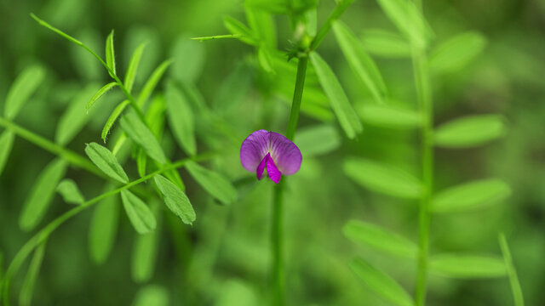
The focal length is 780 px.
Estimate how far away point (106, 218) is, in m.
0.27
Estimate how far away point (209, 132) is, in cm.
27.5
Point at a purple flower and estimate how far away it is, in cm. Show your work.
Pixel: (270, 155)
Opposite edges: (240, 147), (300, 163)
Span in the image = sqrt((300 - 240)**2 + (163 - 147)**2) = 62 px
True span ~ 1.6 cm
Distance from the camera = focal length * true span / span in the image = 780 * 1.6 / 62 = 20.1 cm
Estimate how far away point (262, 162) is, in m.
0.20
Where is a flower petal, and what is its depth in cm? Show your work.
Pixel: (283, 154)
Opposite edges: (272, 132), (294, 172)
Span in the image = sqrt((294 - 272)**2 + (172 - 132)**2) = 46 px
True span ~ 1.2 cm
Distance from the camera = focal length * true span / span in the image = 780 * 1.2 / 46 = 20.3 cm
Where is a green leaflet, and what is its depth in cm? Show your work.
Pixel: (336, 97)
Opposite edges: (312, 52), (356, 134)
Span in the image = sqrt((356 - 312)**2 + (134 - 52)**2) = 93 px
True span ~ 2.5 cm
Distance from the camera = focal length * true span / span in the image = 780 * 2.5 / 93 = 21.0 cm
